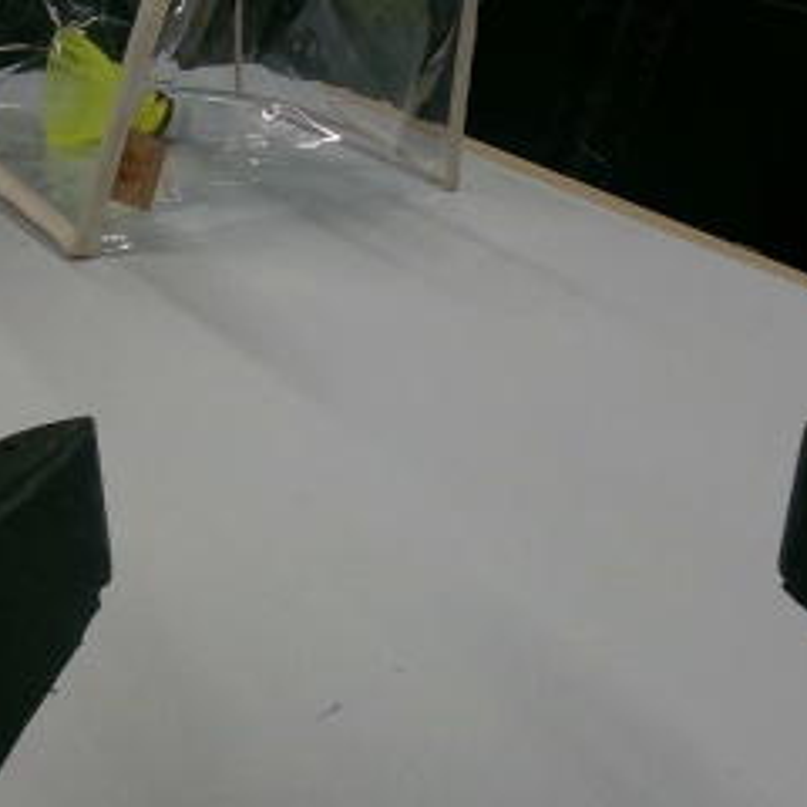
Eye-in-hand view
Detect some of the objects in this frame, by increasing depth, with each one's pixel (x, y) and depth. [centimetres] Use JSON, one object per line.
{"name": "brown cardboard tag", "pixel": [139, 169], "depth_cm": 31.1}
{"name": "yellow object", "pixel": [82, 82], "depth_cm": 34.4}

